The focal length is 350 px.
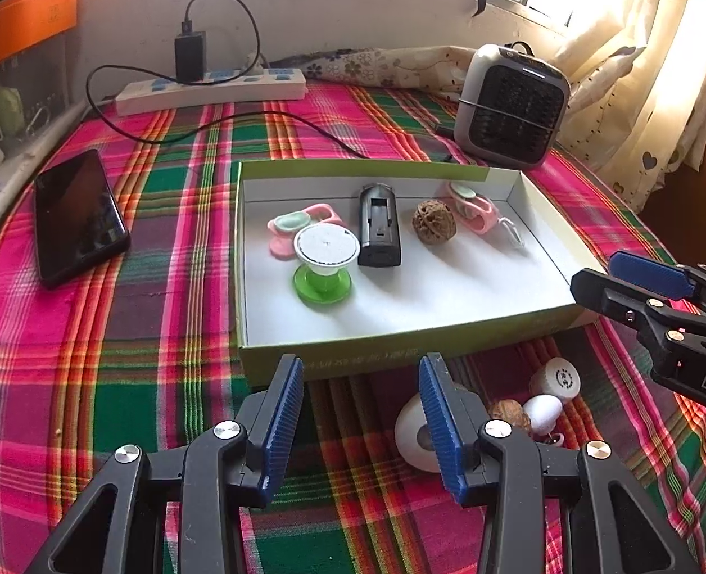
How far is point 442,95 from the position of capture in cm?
49.4

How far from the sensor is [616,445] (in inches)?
6.01

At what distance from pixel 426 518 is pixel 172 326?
6.25 inches

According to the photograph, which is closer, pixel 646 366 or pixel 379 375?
pixel 379 375

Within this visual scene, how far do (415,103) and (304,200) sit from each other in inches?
12.66

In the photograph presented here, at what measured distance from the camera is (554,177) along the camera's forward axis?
1.233 ft

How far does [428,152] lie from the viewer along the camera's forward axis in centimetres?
34.5

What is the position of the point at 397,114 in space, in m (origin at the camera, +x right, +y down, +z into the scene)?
(0.058, -0.226, 0.413)

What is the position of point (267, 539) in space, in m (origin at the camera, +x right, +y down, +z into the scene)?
(-0.035, 0.104, 0.112)

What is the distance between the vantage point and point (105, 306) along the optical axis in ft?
0.549

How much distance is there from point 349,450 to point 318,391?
0.032m

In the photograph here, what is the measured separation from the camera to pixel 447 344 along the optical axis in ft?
0.540

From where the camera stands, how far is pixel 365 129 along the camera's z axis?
0.359 m

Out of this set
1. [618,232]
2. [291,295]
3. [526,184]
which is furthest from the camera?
[618,232]

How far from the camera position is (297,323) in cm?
18.1

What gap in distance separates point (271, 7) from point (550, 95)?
41.2 centimetres

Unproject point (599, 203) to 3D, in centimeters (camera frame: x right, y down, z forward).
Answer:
(32.1, -10.6, 36.0)

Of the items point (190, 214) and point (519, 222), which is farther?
point (519, 222)

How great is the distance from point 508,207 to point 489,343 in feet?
0.552

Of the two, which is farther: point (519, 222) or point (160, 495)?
point (519, 222)

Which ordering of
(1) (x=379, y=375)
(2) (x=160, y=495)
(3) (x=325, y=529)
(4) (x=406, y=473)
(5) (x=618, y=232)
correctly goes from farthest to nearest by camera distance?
(5) (x=618, y=232) → (1) (x=379, y=375) → (4) (x=406, y=473) → (3) (x=325, y=529) → (2) (x=160, y=495)

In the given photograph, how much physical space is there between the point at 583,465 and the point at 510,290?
0.583 ft

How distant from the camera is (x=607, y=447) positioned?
0.062 m
